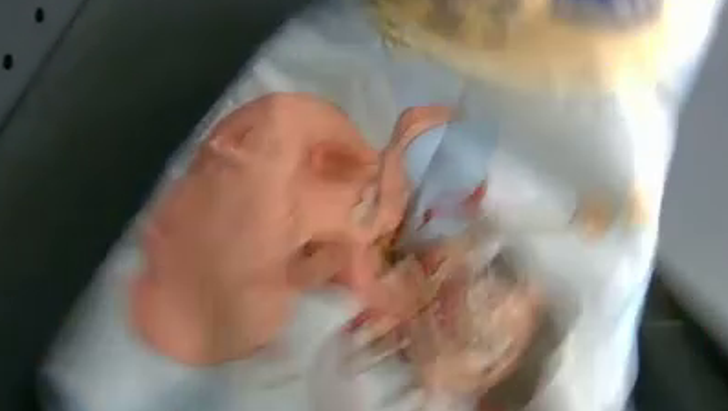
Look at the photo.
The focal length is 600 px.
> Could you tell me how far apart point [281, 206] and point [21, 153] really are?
approx 168 mm
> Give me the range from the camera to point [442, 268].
95 mm or so.
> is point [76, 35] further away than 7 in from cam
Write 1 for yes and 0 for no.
1
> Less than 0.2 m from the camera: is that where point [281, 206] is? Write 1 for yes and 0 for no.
1
